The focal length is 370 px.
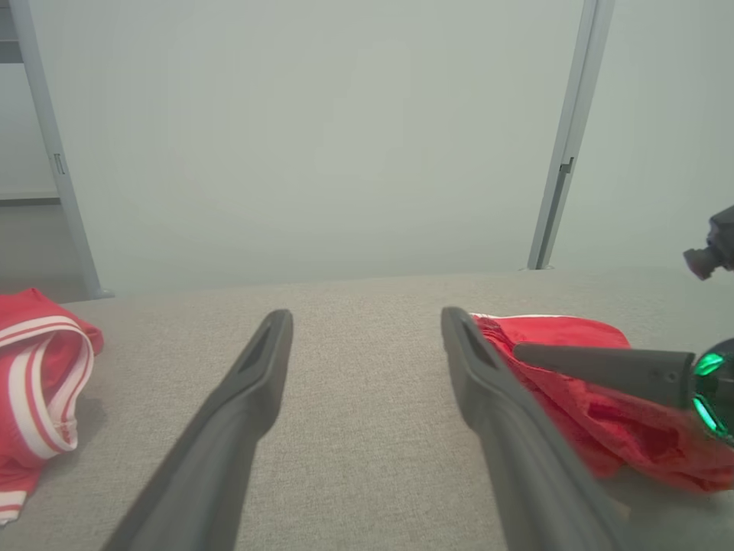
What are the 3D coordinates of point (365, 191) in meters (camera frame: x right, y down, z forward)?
(-0.005, -0.170, 0.774)

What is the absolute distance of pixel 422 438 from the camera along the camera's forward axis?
257mm

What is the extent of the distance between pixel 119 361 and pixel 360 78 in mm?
598

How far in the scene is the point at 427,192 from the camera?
0.799m

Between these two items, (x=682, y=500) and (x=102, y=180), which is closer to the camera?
(x=682, y=500)

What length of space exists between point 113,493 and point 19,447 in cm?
5.8

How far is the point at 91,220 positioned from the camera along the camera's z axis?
69.8 cm

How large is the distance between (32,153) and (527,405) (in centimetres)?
309.9

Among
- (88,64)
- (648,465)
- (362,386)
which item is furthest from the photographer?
(88,64)

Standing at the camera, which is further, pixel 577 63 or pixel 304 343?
pixel 577 63

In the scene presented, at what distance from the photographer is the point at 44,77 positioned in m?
0.597

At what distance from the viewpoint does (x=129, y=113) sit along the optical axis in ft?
2.101

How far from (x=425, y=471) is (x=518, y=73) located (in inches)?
30.19

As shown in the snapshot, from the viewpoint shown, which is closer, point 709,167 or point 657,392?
point 657,392

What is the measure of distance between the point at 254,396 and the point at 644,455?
24.0cm

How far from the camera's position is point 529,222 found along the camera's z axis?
2.877 ft

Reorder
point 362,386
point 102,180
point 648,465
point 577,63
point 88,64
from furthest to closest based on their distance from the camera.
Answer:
1. point 577,63
2. point 102,180
3. point 88,64
4. point 362,386
5. point 648,465

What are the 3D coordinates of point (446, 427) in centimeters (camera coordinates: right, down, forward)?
(5.7, 10.9, 26.5)

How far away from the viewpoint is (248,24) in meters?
0.623

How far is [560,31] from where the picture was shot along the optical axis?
2.360 feet

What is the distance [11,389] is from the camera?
21.0 cm

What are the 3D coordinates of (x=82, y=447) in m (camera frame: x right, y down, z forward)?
(-0.191, 0.115, 0.244)

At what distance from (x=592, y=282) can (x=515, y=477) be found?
1.785 ft
